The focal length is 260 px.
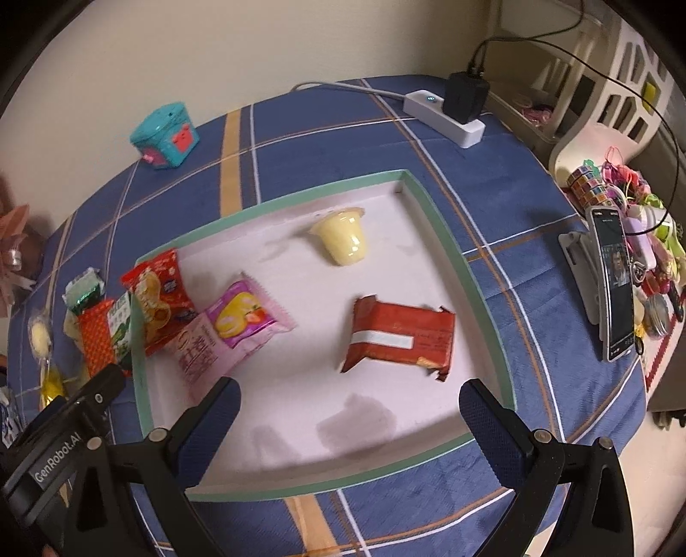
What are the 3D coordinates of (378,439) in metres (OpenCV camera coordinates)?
(0.023, 0.103, 0.176)

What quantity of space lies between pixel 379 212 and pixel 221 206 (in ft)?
0.570

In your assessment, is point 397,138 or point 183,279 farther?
point 397,138

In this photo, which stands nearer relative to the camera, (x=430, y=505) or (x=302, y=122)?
(x=430, y=505)

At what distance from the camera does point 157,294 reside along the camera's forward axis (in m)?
0.185

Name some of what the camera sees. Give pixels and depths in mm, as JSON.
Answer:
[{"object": "green-rimmed white tray", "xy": [467, 276], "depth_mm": 190}]

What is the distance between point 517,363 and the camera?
18.9cm

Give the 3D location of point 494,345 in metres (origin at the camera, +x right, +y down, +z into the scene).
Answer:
(0.109, 0.033, 0.173)

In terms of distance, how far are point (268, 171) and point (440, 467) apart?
0.340 meters

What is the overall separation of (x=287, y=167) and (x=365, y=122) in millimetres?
132

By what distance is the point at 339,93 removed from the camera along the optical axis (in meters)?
0.334

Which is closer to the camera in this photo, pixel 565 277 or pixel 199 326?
pixel 199 326

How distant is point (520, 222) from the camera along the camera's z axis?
0.778 ft

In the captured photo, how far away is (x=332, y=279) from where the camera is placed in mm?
220

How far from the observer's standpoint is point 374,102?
1.049 feet

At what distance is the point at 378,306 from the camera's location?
18.3 centimetres

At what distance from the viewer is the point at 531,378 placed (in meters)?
0.183

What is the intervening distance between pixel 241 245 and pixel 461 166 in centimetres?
26.4
